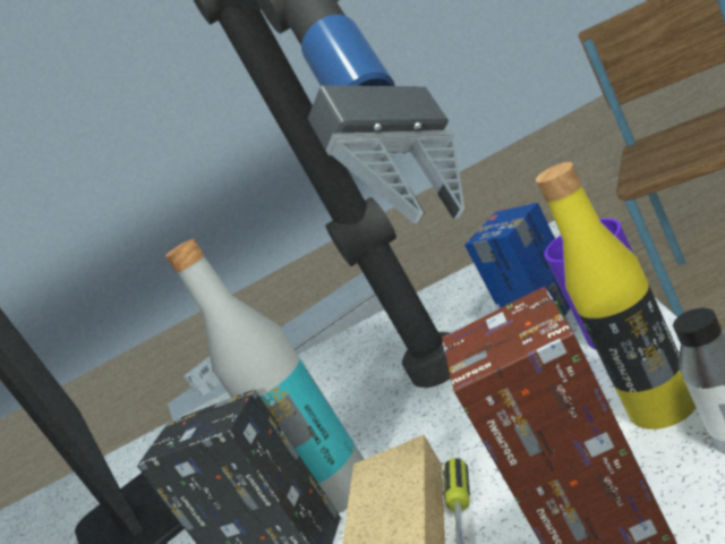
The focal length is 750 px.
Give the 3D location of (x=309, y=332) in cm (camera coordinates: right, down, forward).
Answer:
(-16.1, 18.6, 231.4)

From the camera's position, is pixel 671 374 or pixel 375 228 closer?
pixel 671 374

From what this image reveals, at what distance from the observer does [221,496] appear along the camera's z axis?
2.193 ft

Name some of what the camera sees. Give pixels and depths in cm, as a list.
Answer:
- bottle [722,385]: 52.0 cm
- box [238,478]: 65.5 cm
- monitor [136,489]: 102.8 cm

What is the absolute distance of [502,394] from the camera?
41.1cm

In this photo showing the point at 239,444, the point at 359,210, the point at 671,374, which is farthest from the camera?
the point at 359,210

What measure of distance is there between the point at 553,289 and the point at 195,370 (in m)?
1.681

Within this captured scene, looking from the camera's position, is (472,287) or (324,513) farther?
(472,287)

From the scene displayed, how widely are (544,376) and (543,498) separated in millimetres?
79

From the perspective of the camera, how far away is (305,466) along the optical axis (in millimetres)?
715

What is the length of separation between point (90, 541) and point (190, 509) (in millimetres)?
358

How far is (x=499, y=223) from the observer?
2.792 ft

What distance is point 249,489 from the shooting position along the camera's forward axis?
2.156 ft

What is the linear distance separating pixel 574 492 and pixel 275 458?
0.320 meters

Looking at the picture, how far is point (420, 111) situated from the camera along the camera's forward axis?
0.536 m

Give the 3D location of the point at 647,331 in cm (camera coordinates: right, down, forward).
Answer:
(22.3, 4.7, 58.1)

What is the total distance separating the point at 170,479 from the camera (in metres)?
0.672

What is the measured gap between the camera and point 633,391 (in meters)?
0.605
